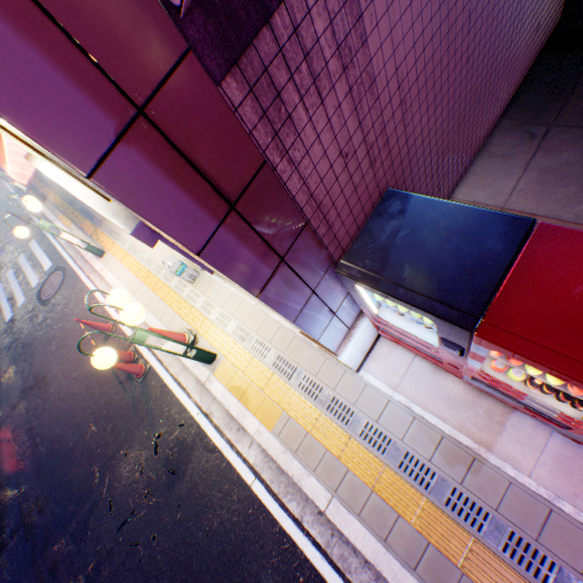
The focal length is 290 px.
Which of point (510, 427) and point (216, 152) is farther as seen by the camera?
point (510, 427)

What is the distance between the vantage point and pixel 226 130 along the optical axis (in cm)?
139

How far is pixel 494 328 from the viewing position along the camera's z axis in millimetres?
1821

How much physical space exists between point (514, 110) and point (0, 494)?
1302 cm

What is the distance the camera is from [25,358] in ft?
28.7

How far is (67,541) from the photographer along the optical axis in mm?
5422

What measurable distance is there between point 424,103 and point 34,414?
1039 centimetres

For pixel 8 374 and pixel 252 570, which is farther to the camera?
pixel 8 374

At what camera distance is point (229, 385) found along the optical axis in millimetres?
4965

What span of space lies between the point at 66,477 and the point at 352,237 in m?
7.62

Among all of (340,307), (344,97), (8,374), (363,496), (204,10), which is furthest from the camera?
(8,374)

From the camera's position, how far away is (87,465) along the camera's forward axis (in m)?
5.96

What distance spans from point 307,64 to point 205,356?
448 cm

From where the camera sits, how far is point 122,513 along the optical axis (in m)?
5.15

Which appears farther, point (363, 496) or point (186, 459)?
point (186, 459)

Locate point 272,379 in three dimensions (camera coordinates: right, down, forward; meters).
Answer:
(-0.30, 1.40, 4.66)

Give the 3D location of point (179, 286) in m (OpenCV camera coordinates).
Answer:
(-2.52, -0.11, 6.58)

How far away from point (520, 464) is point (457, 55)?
424cm

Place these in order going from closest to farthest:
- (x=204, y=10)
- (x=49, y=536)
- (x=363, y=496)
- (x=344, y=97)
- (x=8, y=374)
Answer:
(x=204, y=10) < (x=344, y=97) < (x=363, y=496) < (x=49, y=536) < (x=8, y=374)

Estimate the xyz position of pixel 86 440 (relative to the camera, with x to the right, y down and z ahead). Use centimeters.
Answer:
(-438, 319, 625)

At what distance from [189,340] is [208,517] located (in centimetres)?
285

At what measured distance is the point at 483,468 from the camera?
3.14 meters

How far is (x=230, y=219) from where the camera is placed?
1.61m
